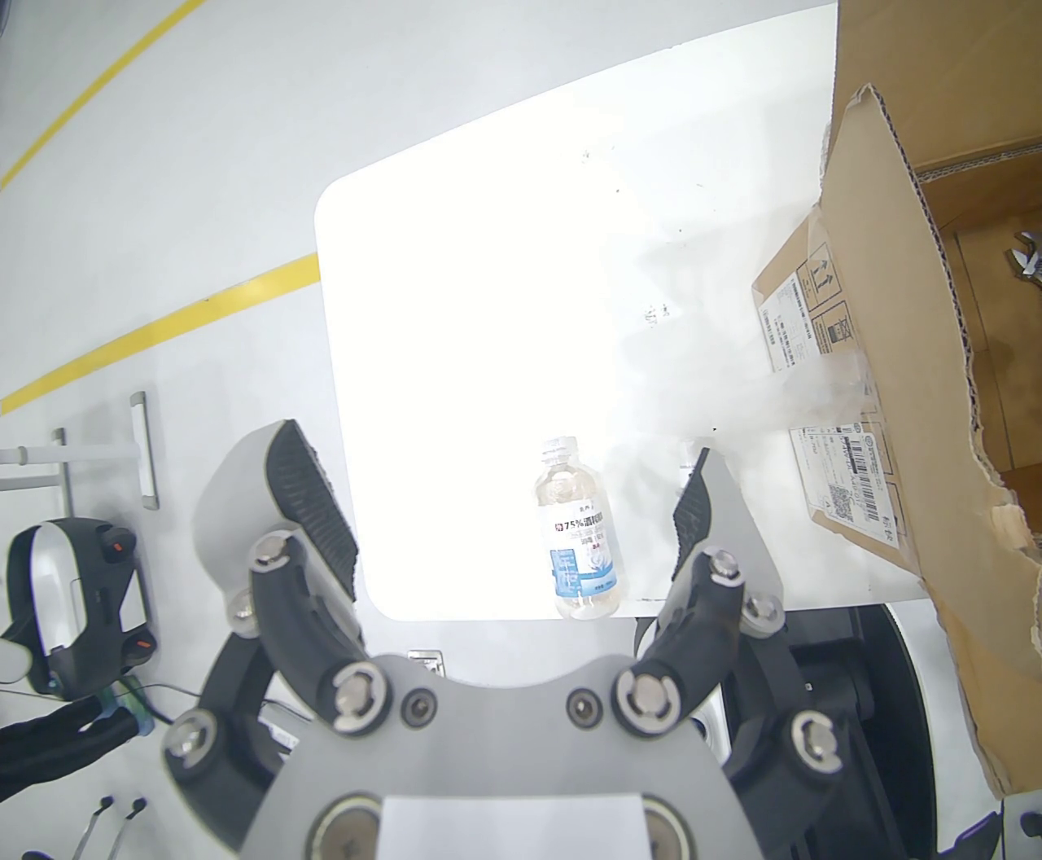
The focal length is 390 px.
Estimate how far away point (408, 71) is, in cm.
121.5
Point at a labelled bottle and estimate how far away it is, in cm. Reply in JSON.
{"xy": [576, 529], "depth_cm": 37.0}
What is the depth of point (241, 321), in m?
1.39
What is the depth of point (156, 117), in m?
1.57
